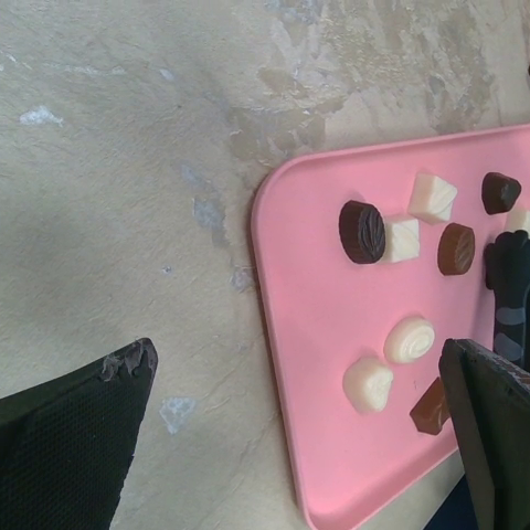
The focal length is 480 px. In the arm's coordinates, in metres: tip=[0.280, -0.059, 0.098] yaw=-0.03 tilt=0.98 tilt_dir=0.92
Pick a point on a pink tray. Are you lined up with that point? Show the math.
Pink tray: at (337, 303)
Where the gripper would land if lowered straight down: (187, 310)
Error right in the image ≈ 0.087 m
Error up in the image ≈ -0.004 m
Image right, in the arm's axes = (cos(yaw), sin(yaw)) = (cos(-0.03), sin(-0.03)) = (1.000, -0.030)
Image up, in the arm's axes = (-sin(yaw), cos(yaw)) = (0.030, 1.000)
Move = error right × image right + error up × image up = 0.087 × (1.000, -0.030) + (-0.004) × (0.030, 1.000) = (0.087, -0.007) m
Goal = tip + move = (0.280, -0.059) + (0.087, -0.007) = (0.367, -0.066) m
Distance to move = √(0.087² + (-0.007)²) = 0.087 m
Lined up (within 0.02 m)? 0.087 ≥ 0.02, so no
